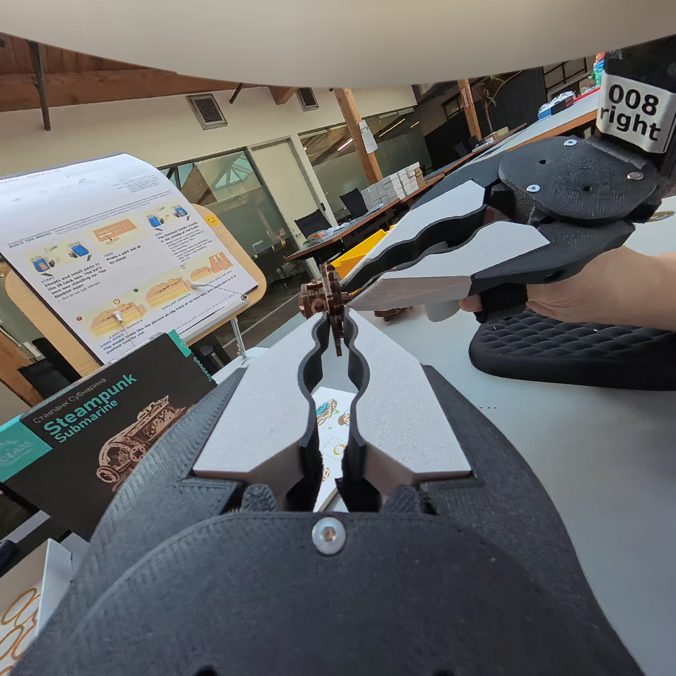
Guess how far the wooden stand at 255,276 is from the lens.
22.9 in

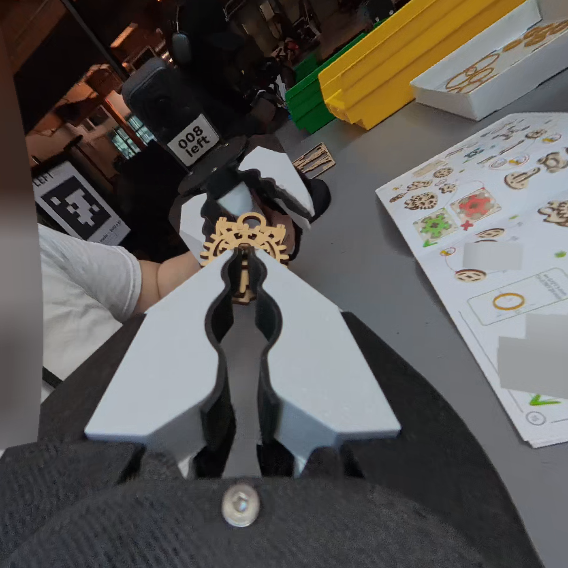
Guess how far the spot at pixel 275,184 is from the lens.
7.6 in

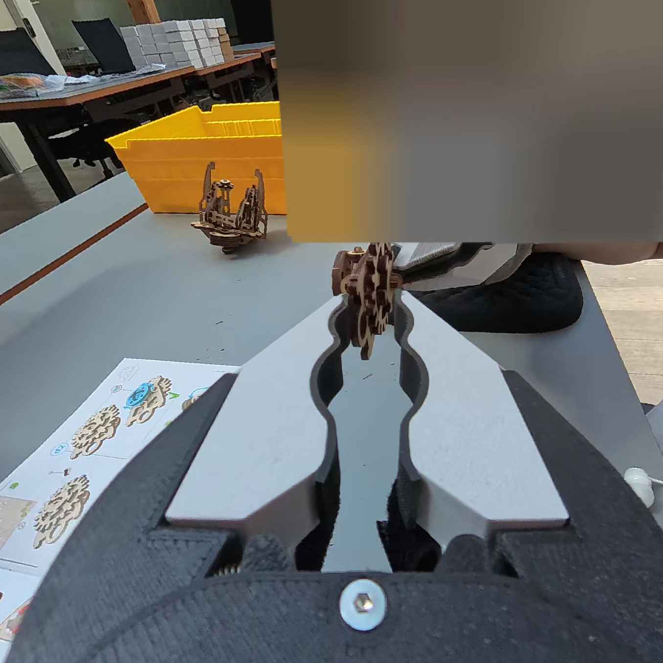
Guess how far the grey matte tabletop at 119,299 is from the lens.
16.9 in

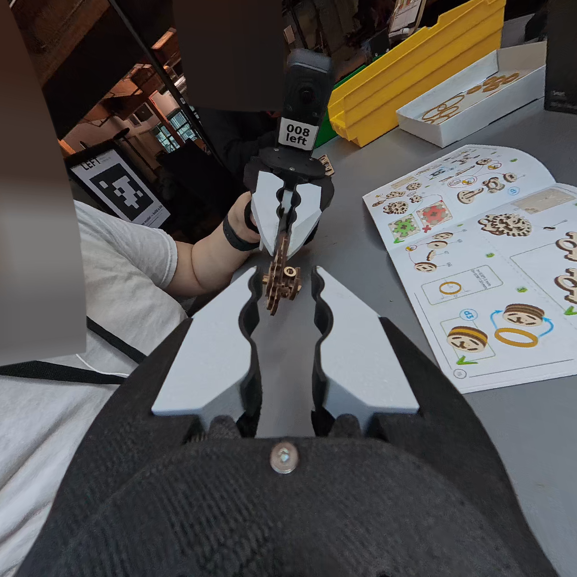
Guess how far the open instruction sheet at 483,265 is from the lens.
7.4 in

